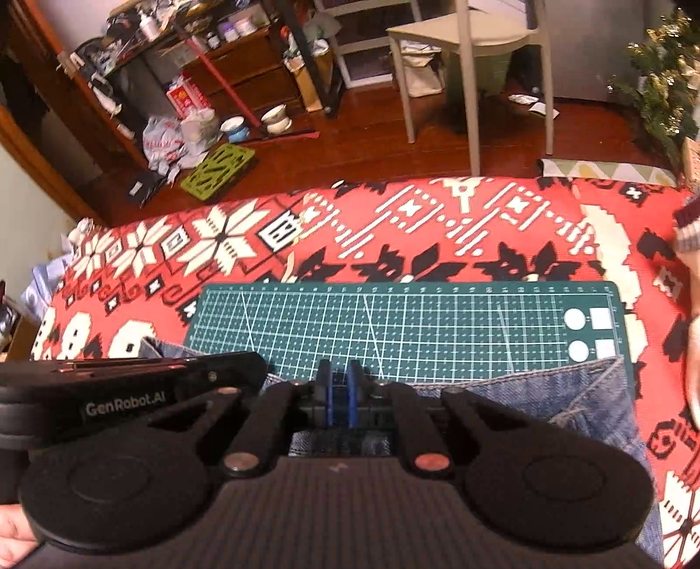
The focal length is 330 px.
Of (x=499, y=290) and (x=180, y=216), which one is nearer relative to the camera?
(x=499, y=290)

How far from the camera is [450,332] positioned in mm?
172

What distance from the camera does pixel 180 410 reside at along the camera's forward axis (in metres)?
0.07

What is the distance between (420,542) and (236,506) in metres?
0.03

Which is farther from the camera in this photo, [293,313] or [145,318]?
[145,318]

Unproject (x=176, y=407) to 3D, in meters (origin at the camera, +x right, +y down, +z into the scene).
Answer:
(-0.041, 0.030, 0.072)

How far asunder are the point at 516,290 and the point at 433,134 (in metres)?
1.07

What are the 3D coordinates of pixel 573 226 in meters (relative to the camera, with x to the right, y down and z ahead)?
(0.162, -0.042, 0.177)

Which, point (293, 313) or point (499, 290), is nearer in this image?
point (499, 290)

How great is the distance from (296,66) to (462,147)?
0.81 m

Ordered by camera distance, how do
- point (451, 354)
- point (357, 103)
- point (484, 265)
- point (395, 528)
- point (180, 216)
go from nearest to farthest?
point (395, 528) < point (451, 354) < point (484, 265) < point (180, 216) < point (357, 103)

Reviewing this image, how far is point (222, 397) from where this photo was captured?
81mm

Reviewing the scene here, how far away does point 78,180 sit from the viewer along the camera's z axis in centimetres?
215.9

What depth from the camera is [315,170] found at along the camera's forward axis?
1.13 meters

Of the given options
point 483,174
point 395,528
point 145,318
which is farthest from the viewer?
point 483,174

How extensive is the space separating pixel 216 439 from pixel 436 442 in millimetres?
49

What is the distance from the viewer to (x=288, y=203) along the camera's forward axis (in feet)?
0.89

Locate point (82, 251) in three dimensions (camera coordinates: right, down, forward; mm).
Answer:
(-397, -57, 388)

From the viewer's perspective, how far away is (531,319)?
0.520 ft

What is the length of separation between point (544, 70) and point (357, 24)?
37.63 inches

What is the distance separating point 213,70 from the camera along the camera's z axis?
1.14 meters

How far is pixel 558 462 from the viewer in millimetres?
46

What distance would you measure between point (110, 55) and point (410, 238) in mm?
2110
